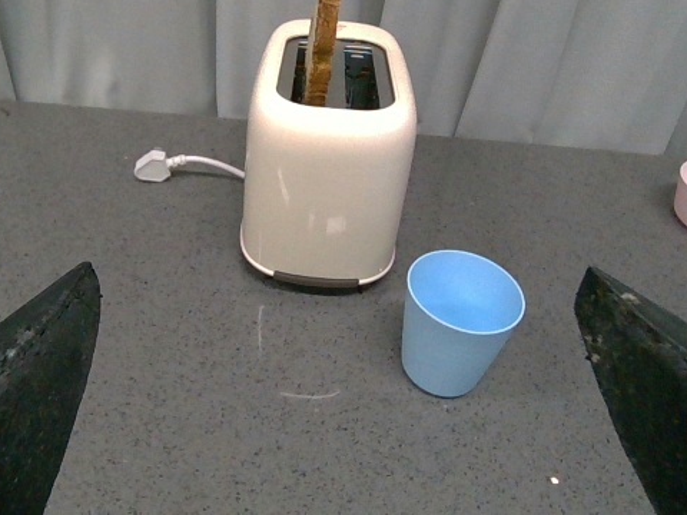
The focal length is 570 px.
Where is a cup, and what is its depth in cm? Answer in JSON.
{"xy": [464, 303], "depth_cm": 43.0}
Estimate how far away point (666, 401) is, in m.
0.079
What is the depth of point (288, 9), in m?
0.655
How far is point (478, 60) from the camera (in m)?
0.682
